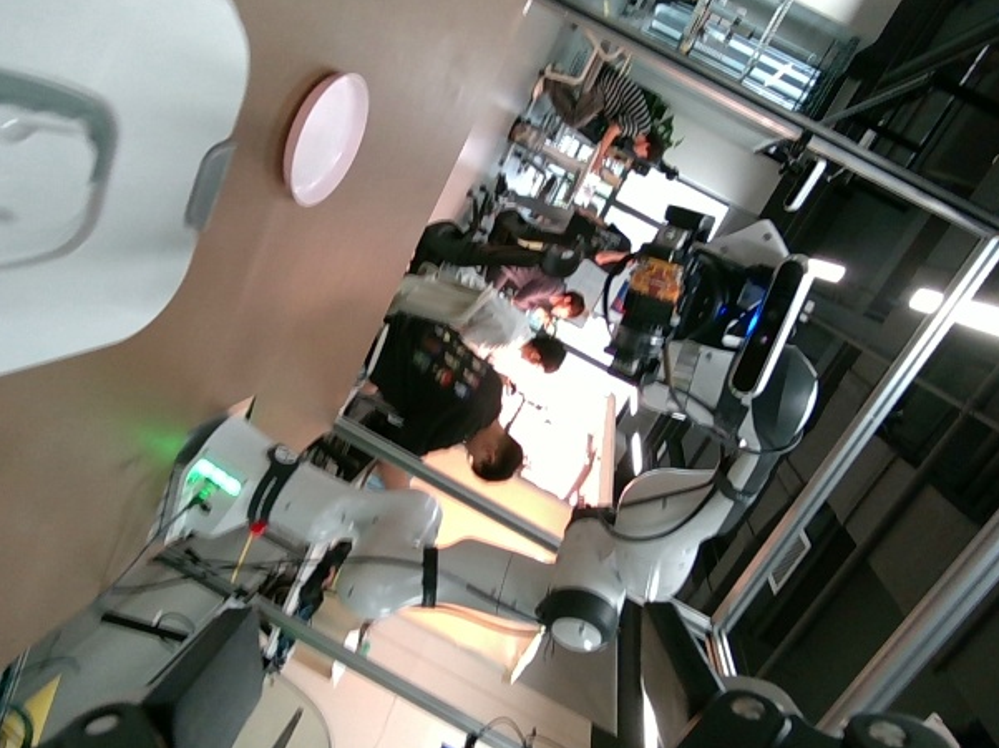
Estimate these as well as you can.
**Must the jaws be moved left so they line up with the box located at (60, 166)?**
Yes

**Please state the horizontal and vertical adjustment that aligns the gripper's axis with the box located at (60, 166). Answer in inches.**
8.3 to the left and 6.0 up

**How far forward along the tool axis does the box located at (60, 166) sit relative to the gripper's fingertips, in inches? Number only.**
6.8

